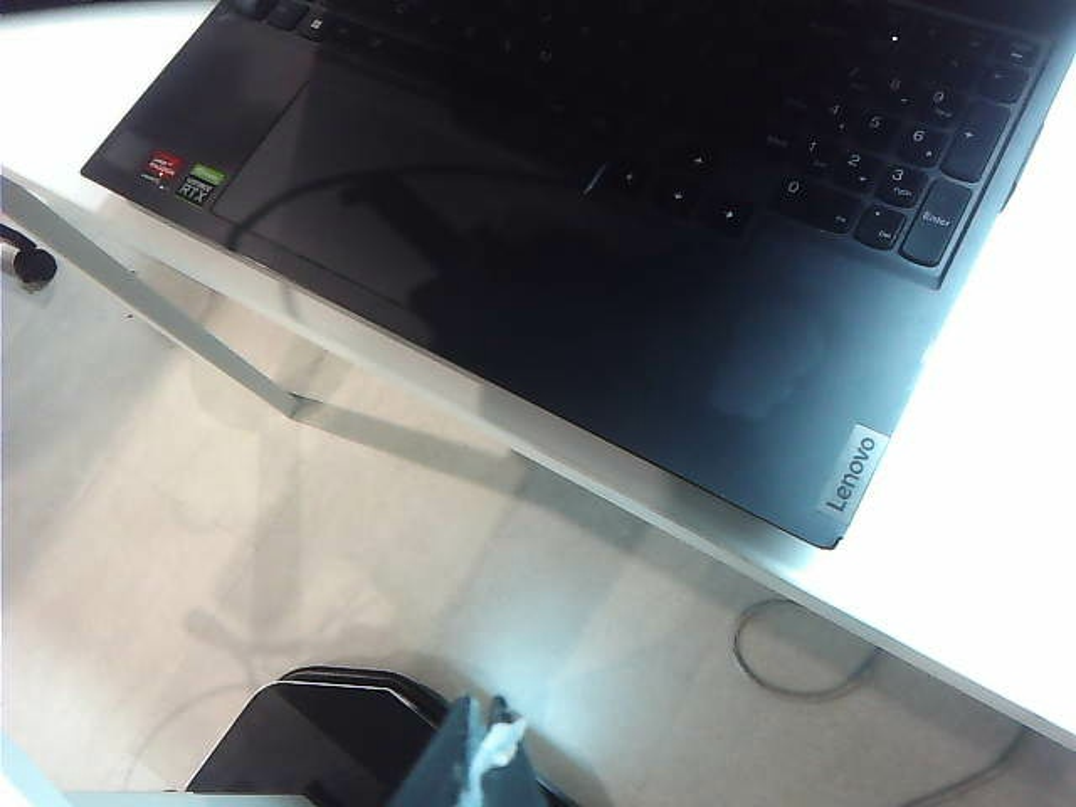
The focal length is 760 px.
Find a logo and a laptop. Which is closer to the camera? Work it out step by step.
Logo: at (843, 495), depth ≈ 23.8 cm
Laptop: at (693, 222), depth ≈ 28.3 cm
Comparison: 23.8 < 28.3
Answer: logo
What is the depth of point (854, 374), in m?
0.252
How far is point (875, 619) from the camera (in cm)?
24.1
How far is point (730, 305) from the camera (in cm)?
26.9
